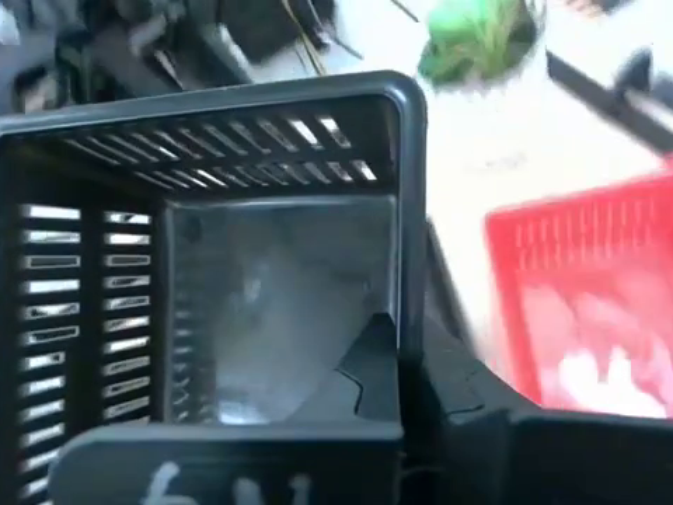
- i need the depth for the spot at [56, 204]
- 13.8cm
- i need the depth for the spot at [447, 212]
- 53.2cm
- i need the depth for the spot at [264, 324]
- 15.8cm
- i need the depth for the spot at [358, 164]
- 13.0cm
- i need the depth for the spot at [334, 385]
- 6.8cm
- i need the depth for the spot at [303, 136]
- 11.2cm
- Need depth of the spot at [436, 392] from the camera.
- 6.8cm
